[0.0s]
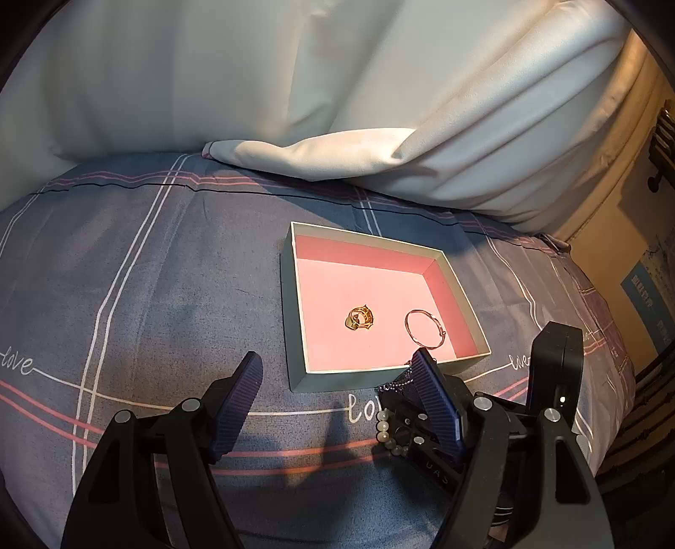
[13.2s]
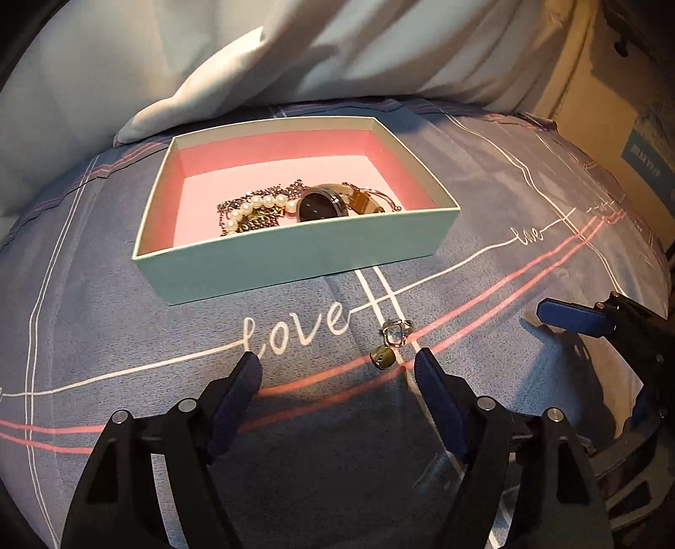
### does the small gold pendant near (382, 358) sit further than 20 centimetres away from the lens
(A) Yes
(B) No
B

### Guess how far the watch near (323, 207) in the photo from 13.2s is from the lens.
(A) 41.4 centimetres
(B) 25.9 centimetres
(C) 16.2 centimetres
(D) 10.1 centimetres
C

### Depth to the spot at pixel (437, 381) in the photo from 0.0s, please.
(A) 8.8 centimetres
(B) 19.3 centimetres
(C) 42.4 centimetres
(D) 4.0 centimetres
A

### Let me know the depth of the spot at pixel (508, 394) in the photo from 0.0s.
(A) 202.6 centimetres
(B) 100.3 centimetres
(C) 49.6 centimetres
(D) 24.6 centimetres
D

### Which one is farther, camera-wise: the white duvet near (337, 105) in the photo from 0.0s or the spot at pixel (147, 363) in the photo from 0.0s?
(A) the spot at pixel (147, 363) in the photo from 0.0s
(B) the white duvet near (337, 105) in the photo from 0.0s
B

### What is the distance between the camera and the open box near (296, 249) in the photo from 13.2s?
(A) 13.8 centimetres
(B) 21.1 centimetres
A

